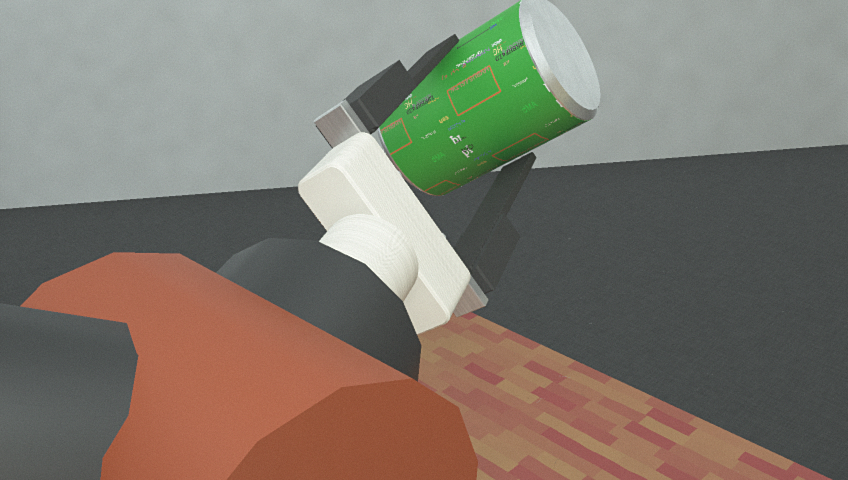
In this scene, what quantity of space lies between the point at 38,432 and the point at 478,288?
0.745 feet

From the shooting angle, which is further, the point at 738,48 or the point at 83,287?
the point at 738,48

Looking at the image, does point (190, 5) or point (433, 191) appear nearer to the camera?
point (433, 191)

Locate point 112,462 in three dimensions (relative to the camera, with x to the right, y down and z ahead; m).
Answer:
(-0.072, 0.051, 0.199)

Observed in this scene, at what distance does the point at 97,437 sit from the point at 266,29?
2464 mm

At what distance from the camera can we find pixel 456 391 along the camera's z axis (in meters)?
0.564

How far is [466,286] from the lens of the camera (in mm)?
380

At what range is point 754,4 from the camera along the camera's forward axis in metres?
2.459

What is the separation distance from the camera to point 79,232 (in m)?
2.619

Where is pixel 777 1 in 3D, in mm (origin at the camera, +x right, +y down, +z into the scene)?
(1004, -677, 2453)

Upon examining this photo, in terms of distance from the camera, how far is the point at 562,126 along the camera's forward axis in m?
0.457

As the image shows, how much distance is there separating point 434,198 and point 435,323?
2228 millimetres

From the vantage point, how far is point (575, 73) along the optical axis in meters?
0.460

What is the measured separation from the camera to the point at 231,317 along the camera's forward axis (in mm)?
234

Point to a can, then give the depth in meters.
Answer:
(493, 99), 0.449 meters

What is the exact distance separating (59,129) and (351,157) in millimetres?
2635

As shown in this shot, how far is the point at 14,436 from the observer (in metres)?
0.193

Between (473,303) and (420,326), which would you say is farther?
(473,303)
